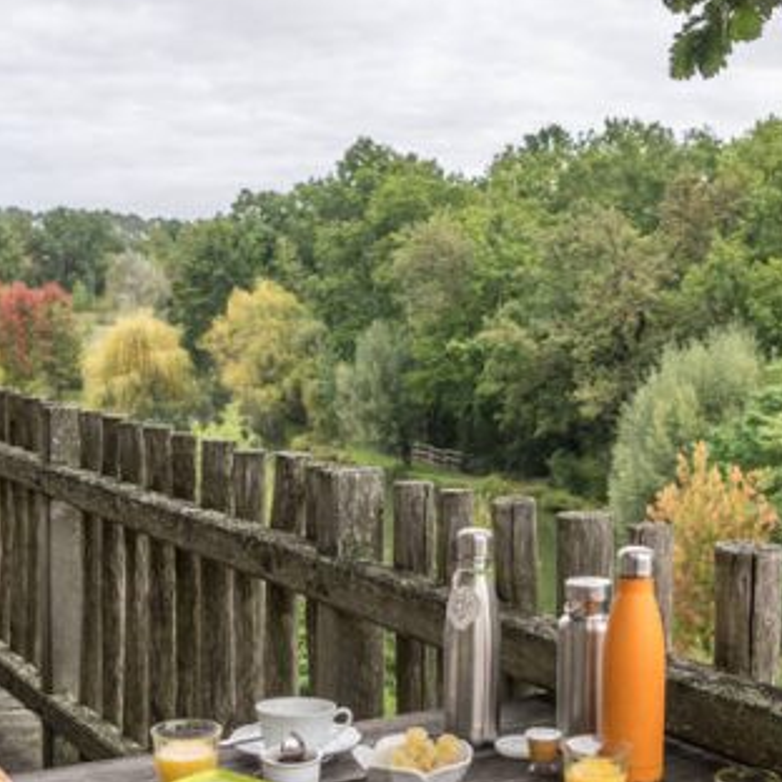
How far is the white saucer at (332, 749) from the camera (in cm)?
197.7
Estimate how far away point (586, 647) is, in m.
1.953
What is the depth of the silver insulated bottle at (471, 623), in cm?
208.8
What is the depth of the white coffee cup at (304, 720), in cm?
196.0
